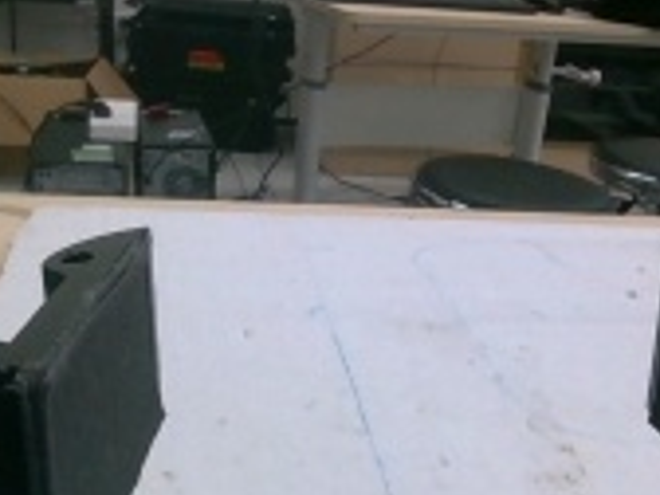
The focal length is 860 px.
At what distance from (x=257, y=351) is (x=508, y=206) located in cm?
97.2

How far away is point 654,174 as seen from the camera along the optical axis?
1.457 meters

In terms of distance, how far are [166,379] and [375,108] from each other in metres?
1.732

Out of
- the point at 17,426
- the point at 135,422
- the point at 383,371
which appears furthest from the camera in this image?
the point at 383,371

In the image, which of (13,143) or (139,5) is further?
(139,5)

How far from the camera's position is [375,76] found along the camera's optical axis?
8.392 feet

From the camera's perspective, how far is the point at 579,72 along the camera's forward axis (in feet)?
8.872

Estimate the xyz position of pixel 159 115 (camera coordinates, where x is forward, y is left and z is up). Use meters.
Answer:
(1.886, 0.378, 0.291)

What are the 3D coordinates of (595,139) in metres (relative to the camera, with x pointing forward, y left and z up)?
(2.969, -0.921, 0.376)

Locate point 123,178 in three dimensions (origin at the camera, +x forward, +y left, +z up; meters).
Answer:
(1.464, 0.355, 0.118)

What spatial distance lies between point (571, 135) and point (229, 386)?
111.90 inches

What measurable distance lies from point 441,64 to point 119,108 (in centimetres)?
114.7

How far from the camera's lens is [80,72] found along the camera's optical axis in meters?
2.516

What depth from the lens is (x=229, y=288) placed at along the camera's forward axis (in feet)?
1.166

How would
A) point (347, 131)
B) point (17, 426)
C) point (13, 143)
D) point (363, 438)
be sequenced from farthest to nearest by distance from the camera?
point (13, 143)
point (347, 131)
point (363, 438)
point (17, 426)

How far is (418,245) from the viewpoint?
0.420 meters

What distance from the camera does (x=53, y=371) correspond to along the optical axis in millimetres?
71

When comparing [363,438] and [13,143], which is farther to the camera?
[13,143]

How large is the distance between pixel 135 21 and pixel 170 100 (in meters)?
0.272

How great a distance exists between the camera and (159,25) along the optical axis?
2.736 metres

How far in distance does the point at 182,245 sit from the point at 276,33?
7.971ft

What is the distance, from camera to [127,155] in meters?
1.522

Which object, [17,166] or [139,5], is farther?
[139,5]
